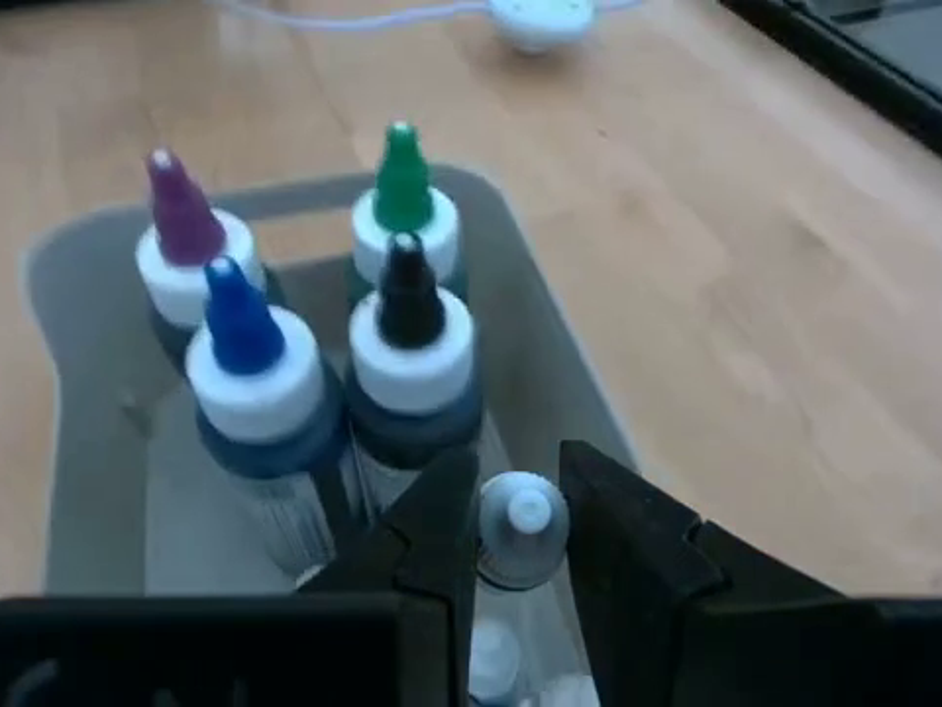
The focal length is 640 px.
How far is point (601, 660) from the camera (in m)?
0.081
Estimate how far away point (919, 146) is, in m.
0.358
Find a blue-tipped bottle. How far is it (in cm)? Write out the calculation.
Position in the image: (271, 421)
Endpoints: (204, 445), (334, 377)
Span in the image = √((334 - 204)² + (445 - 377)²) = 147 px
Real span ≈ 3.2 cm
Distance = focal length · real span / span in the image = 640 · 3.2 / 147 = 13.9 cm
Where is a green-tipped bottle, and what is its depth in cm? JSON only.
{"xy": [403, 207], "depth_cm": 14.9}
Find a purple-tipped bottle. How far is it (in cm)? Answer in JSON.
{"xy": [193, 234], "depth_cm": 14.4}
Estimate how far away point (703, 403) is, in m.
0.248
